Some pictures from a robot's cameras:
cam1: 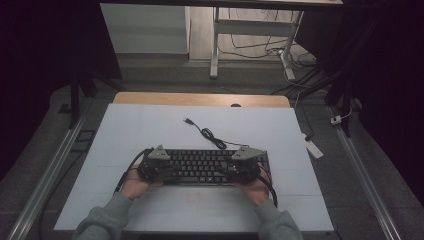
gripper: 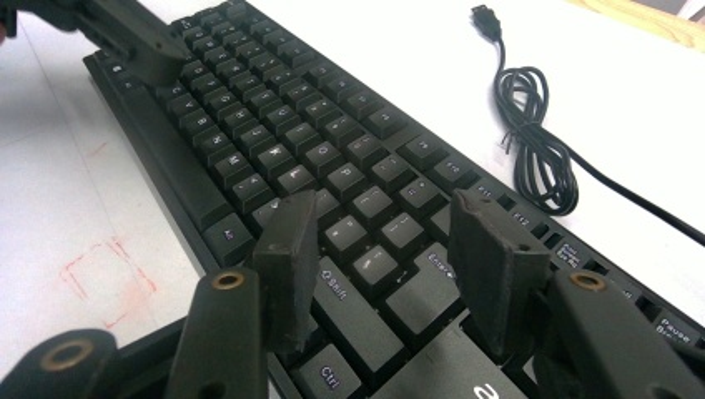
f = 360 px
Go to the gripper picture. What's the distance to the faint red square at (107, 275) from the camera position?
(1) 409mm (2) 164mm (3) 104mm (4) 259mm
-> 2
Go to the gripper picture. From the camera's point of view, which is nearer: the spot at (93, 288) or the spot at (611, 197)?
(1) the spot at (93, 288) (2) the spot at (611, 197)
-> 1
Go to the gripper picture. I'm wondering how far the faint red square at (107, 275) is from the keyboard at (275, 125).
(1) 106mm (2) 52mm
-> 1
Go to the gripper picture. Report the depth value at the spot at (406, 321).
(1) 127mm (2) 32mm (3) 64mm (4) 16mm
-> 1
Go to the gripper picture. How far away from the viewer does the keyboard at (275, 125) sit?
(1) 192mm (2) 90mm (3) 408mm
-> 1
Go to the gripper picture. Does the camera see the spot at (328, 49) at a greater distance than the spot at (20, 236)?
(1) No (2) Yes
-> 2
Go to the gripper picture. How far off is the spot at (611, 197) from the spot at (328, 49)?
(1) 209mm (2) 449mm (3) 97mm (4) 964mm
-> 1
